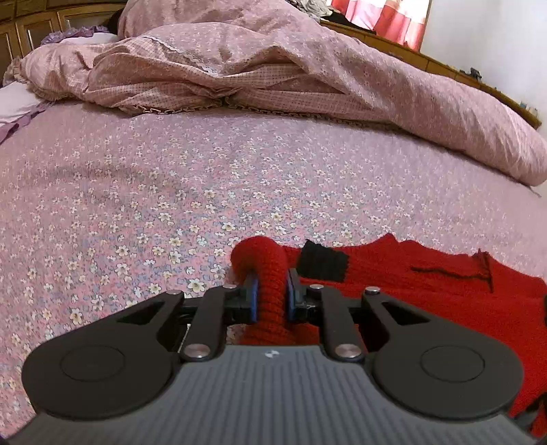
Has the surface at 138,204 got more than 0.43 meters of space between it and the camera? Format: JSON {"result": false}
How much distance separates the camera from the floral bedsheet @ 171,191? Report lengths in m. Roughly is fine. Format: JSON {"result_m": 0.25}
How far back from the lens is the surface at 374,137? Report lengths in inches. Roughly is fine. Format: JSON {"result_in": 18}
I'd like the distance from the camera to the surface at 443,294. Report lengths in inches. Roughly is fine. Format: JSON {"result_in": 6}
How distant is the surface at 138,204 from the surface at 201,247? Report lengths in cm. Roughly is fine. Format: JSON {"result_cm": 9}
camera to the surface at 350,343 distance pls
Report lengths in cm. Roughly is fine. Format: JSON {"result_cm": 6}
